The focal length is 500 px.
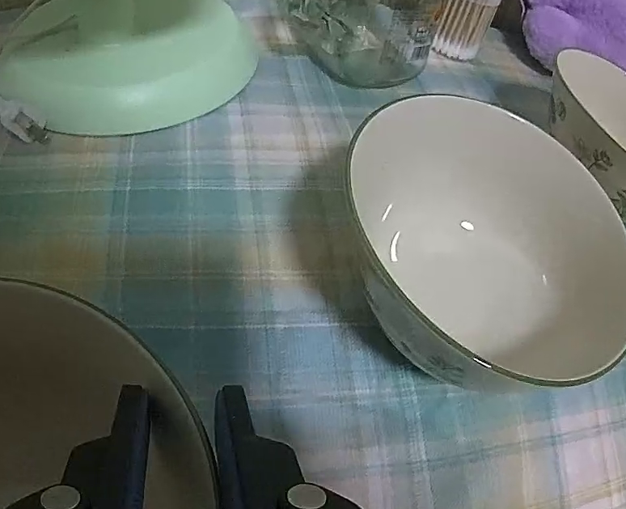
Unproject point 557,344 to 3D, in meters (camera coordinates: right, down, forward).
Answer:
(0.102, 0.034, 0.185)

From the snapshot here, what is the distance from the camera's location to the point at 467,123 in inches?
8.00

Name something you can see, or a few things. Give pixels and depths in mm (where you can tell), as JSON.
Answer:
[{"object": "large leaf-patterned bowl", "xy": [497, 239], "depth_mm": 220}, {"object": "purple plush", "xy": [596, 14]}, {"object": "green desk fan", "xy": [119, 62], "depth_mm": 256}, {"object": "cotton swab box", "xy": [469, 5], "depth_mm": 329}]

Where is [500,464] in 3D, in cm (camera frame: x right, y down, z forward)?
(8.4, 8.4, 18.8)

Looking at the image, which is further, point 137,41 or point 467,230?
point 137,41

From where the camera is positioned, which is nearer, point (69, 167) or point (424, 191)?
point (424, 191)

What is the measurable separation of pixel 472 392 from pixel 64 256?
189 mm

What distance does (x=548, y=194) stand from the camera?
0.670 ft

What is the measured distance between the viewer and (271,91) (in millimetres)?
292

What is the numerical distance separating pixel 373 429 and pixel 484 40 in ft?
1.187

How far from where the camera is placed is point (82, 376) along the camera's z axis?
11.7 cm

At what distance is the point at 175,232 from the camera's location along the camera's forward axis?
21.9cm

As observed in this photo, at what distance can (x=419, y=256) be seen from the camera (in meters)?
0.212

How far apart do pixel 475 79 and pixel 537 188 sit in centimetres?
18.2

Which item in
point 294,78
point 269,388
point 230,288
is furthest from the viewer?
point 294,78

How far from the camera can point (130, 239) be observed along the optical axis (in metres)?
0.212

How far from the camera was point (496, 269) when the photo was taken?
8.66 inches

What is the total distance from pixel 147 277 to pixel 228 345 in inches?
1.82
